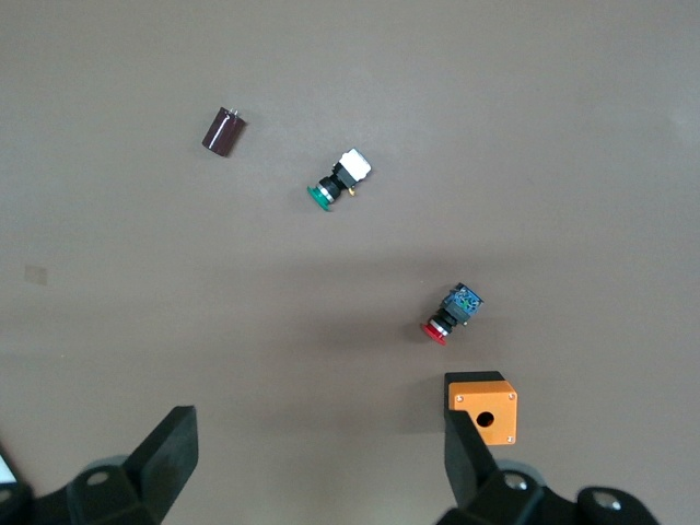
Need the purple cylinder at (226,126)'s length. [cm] ~5.3 cm
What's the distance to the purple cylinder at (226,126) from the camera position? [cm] ~49.9 cm
